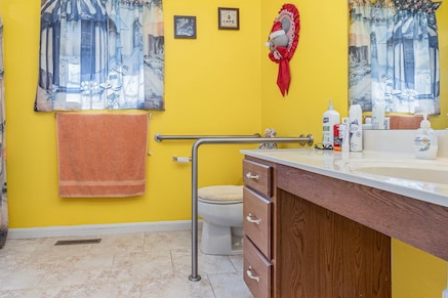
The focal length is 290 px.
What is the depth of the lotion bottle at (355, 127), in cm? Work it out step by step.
Opposite edges: (355, 104), (355, 151)
Real size ≈ 21.6 cm
Size in pixels = 151 − 104 = 47 px
Distance from the camera = focal length × real size ÷ size in pixels = 290 × 21.6 ÷ 47 = 133.3 cm
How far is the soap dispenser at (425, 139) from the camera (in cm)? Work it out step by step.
Opposite edges: (425, 113), (425, 159)
Real size ≈ 16.0 cm
Size in pixels = 159 − 113 = 46 px
Distance from the camera = focal length × real size ÷ size in pixels = 290 × 16.0 ÷ 46 = 100.9 cm
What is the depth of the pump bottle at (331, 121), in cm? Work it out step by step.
Opposite edges: (331, 100), (325, 148)
Real size ≈ 24.5 cm
Size in pixels = √((331 − 325)² + (148 − 100)²) = 48 px
Distance from the camera = focal length × real size ÷ size in pixels = 290 × 24.5 ÷ 48 = 148.0 cm
